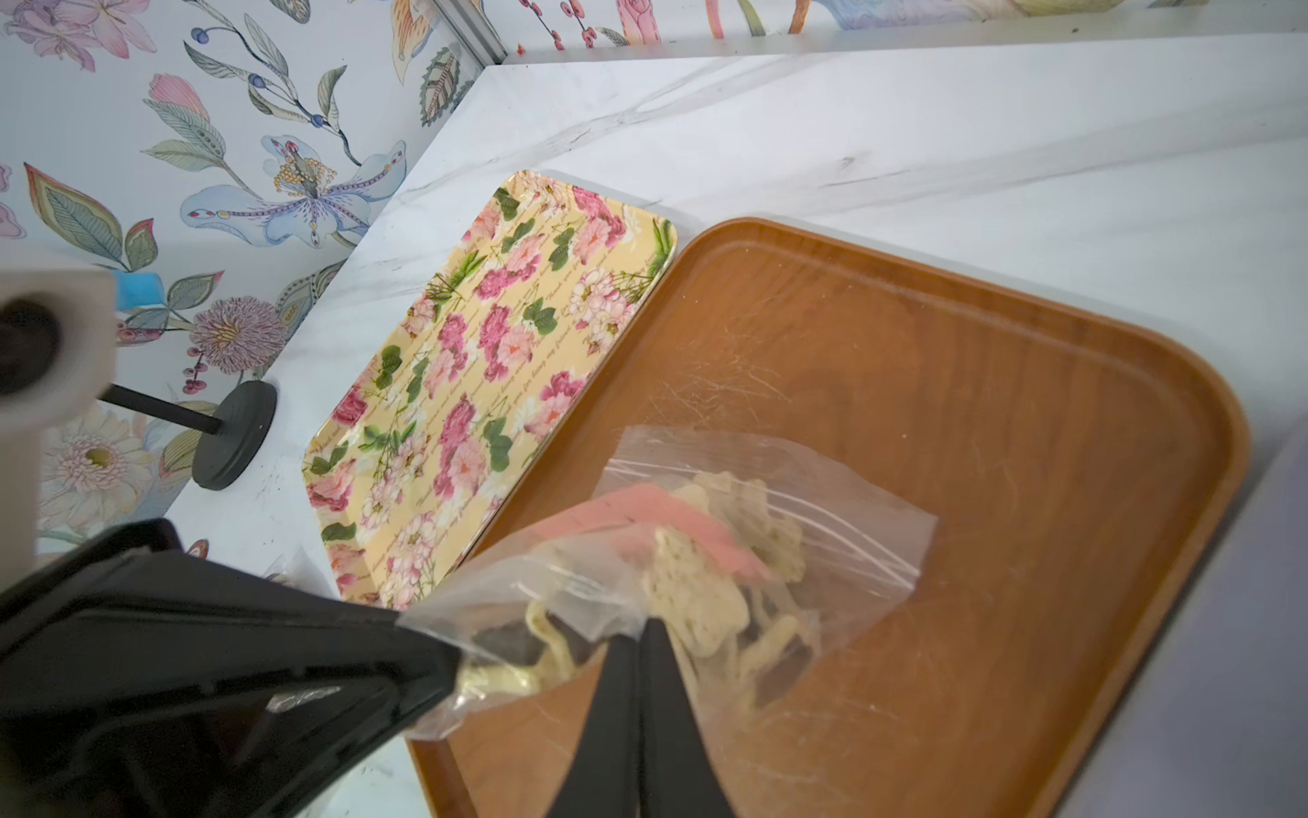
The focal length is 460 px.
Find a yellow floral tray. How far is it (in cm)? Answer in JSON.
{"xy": [424, 447], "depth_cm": 32.3}
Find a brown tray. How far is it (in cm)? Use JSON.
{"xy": [1046, 424], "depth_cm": 16.1}
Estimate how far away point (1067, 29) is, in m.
0.230
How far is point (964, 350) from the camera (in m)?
0.182
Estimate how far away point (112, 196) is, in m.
0.439
